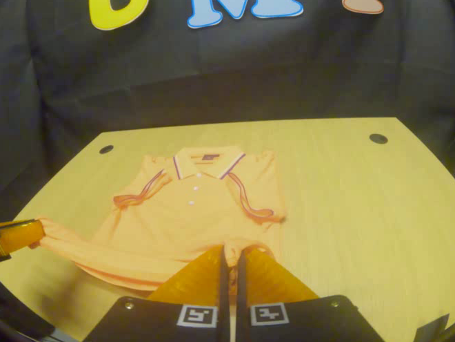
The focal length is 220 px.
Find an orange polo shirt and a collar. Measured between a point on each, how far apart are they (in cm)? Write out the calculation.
Orange polo shirt: at (200, 202), depth ≈ 41.8 cm
Collar: at (231, 153), depth ≈ 54.9 cm
Offset in the image plane ≈ 12.2 cm
Depth offset = 54.9 - 41.8 = 13.1 cm
Total distance = √(offset in the image plane² + depth offset²) = √(12.2² + 13.1²) = 17.9 cm
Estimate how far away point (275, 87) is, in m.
0.639
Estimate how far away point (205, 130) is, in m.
0.696
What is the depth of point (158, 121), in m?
0.758
